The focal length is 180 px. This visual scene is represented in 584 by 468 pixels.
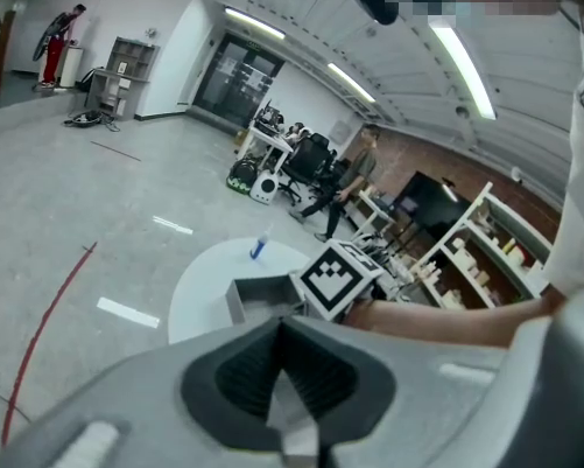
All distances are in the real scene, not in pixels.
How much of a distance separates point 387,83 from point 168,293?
4.654m

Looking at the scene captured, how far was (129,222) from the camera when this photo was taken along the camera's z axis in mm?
907

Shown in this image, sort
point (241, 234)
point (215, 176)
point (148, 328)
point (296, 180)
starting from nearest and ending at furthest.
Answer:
point (148, 328) → point (241, 234) → point (215, 176) → point (296, 180)

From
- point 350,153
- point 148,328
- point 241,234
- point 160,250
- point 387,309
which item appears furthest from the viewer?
point 350,153

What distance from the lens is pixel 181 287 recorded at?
0.895ft

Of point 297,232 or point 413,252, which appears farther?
point 413,252

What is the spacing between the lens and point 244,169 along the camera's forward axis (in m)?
2.016

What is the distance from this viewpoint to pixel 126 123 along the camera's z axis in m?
1.741

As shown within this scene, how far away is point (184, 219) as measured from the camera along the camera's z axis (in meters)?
1.256

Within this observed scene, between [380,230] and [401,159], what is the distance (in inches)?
71.37

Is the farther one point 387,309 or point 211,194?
point 211,194

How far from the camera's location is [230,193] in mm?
1998

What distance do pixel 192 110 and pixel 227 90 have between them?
3.674ft

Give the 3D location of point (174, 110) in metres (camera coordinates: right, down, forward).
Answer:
(-2.663, -2.892, 3.018)

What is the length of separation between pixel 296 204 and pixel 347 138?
11.827 feet

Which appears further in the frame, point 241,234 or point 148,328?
point 241,234

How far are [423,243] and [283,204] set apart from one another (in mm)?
2443

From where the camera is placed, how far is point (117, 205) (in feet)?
2.970

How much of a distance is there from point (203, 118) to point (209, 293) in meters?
5.472

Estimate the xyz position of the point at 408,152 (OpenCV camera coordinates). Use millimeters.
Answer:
(2698, -1835, 3475)

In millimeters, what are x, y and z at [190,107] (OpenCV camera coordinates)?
(-2731, -3515, 3741)

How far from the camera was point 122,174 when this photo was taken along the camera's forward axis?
3.695ft

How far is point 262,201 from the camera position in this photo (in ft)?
7.311
